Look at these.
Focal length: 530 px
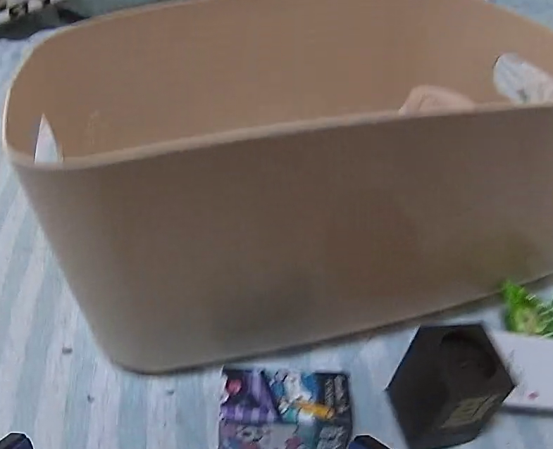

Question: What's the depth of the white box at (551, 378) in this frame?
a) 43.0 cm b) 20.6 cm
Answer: b

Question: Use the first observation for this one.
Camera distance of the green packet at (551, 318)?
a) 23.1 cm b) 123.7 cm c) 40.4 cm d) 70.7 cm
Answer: a

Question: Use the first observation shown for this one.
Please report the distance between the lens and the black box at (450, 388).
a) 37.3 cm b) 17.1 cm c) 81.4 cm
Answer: b

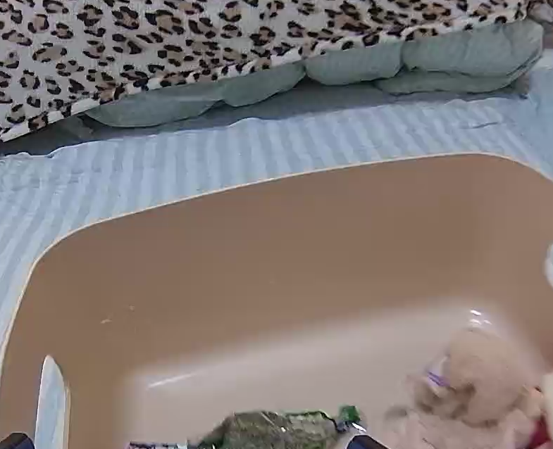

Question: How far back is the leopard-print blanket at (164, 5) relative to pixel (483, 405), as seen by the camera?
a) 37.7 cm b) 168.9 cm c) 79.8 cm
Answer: a

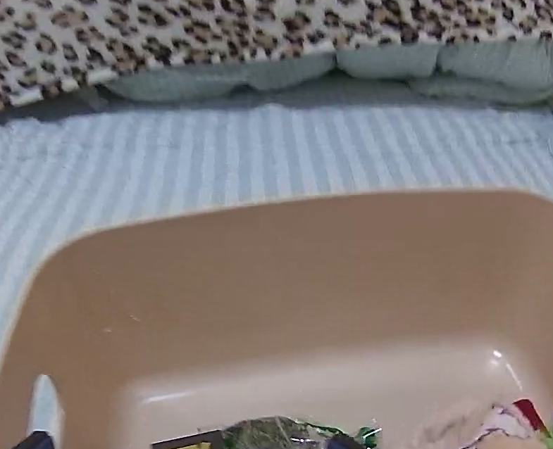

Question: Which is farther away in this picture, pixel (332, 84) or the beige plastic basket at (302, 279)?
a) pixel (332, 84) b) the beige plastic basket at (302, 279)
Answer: a

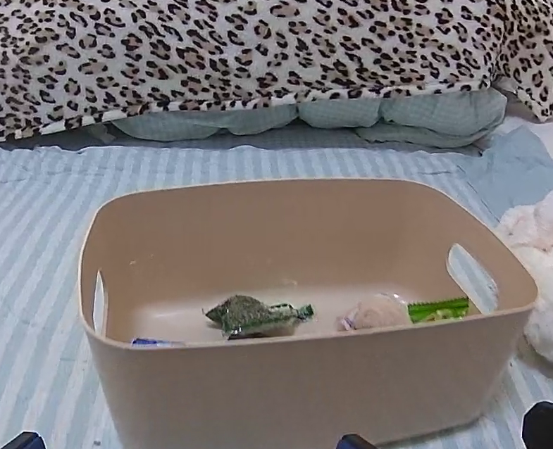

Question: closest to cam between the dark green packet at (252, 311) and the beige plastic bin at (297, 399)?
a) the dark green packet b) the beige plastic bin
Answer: b

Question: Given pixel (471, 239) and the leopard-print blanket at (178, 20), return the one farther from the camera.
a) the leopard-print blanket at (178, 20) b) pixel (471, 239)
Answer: a

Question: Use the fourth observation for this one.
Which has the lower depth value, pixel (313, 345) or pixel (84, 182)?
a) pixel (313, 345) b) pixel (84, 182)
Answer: a

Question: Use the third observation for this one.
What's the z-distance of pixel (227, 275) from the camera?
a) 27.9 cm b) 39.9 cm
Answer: a

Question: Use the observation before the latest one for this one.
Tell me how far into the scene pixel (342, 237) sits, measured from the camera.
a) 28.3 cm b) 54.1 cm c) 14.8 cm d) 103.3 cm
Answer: a

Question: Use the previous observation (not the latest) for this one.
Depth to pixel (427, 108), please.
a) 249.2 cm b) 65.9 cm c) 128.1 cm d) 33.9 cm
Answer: b

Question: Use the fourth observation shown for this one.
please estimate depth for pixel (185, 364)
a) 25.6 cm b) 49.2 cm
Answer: a

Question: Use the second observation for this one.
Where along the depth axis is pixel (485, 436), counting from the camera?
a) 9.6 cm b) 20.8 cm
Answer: b

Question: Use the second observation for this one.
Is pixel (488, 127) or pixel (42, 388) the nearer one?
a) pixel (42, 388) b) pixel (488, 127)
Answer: a

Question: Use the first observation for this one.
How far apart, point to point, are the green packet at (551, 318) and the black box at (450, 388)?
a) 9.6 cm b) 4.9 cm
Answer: a

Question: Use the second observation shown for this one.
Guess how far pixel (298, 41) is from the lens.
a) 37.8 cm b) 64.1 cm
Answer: b

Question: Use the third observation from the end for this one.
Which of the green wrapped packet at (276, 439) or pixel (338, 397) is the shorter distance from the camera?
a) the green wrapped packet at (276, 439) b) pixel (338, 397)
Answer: a

